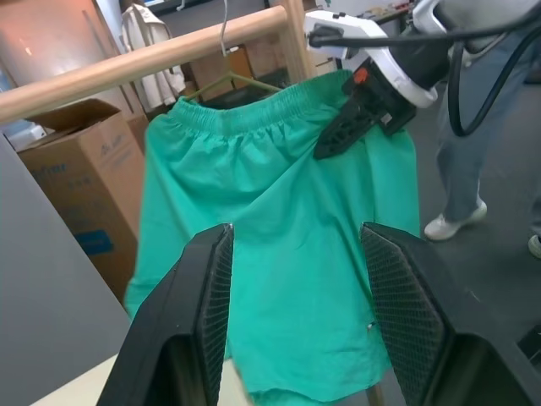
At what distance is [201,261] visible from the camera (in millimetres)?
76

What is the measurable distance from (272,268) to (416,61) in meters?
0.221

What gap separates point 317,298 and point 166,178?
188 millimetres

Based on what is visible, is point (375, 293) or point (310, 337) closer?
point (375, 293)

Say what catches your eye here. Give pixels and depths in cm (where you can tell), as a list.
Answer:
- wooden rail (144, 63): 36.3 cm
- cardboard box (80, 178)
- shorts (279, 246): 34.1 cm
- person (473, 169)

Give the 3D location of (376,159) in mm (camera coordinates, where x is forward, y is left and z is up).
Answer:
(297, -94, 40)

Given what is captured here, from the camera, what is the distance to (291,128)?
311 millimetres

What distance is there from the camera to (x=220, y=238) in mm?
86

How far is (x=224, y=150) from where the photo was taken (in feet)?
1.037

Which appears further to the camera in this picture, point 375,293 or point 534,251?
point 534,251

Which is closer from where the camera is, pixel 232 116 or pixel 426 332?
pixel 426 332

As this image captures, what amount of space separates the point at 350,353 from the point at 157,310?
0.949 feet

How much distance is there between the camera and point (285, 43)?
430mm

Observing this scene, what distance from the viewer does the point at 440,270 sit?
2.75 inches

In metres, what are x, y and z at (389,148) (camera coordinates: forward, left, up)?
(0.297, -0.106, 0.050)

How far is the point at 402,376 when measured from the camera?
7.7 centimetres

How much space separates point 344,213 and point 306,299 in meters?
0.094

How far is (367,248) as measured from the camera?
100 millimetres
